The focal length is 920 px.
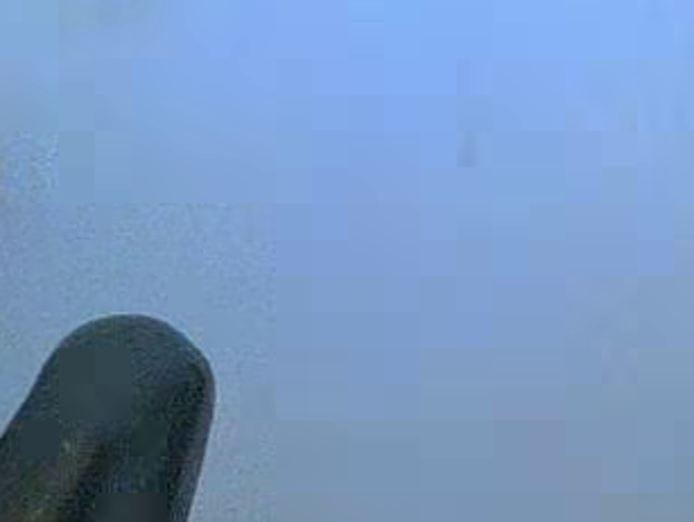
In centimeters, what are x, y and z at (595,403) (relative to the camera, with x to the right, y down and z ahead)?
(14.0, 8.0, 50.4)

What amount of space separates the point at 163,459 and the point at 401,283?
0.395 metres

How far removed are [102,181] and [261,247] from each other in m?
0.080

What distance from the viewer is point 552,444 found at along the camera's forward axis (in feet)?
1.666

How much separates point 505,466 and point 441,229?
0.466ft

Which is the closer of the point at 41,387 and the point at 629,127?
the point at 41,387

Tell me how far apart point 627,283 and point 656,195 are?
5.0 cm

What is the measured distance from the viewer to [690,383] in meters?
0.506

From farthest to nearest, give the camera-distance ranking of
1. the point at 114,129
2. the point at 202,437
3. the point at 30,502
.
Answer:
1. the point at 114,129
2. the point at 202,437
3. the point at 30,502

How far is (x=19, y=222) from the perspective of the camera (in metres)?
0.449

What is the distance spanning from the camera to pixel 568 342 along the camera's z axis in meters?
0.495

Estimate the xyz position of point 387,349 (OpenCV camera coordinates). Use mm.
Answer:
(22, 47, 485)

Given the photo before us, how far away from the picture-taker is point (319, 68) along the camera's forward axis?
44.9 centimetres

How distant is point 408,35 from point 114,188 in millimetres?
158

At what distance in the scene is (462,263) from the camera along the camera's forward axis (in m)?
0.479

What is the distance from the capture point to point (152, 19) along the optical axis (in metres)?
0.436

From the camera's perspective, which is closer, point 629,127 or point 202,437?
point 202,437

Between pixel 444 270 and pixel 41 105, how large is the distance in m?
0.208

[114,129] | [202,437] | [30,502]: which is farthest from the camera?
[114,129]

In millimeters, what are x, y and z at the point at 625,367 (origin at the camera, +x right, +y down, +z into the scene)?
(155, 59, 501)

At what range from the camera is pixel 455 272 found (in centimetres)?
48.0

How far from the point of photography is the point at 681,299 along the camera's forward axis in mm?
494

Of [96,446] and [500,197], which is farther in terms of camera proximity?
[500,197]
